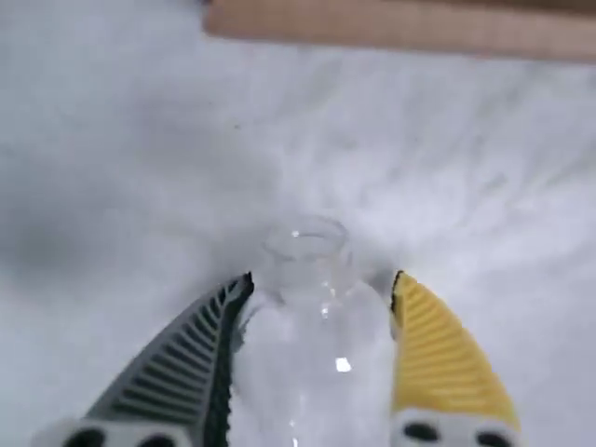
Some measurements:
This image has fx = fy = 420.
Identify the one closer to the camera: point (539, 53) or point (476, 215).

point (539, 53)

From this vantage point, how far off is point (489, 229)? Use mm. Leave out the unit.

131

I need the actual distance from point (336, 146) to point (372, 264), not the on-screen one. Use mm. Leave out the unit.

39

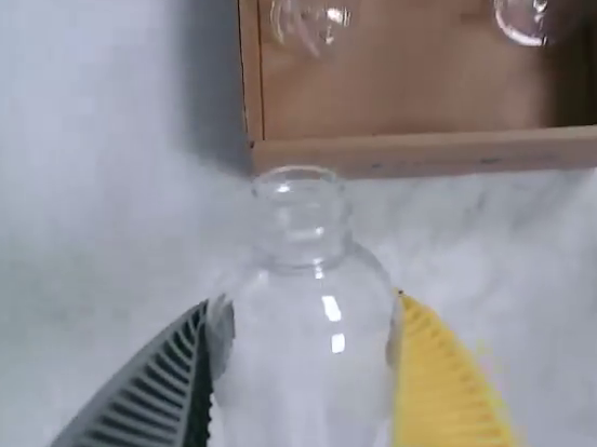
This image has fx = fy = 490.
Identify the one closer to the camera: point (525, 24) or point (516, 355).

point (516, 355)

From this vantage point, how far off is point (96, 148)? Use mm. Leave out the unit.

259

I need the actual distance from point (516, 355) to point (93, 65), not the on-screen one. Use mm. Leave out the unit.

264

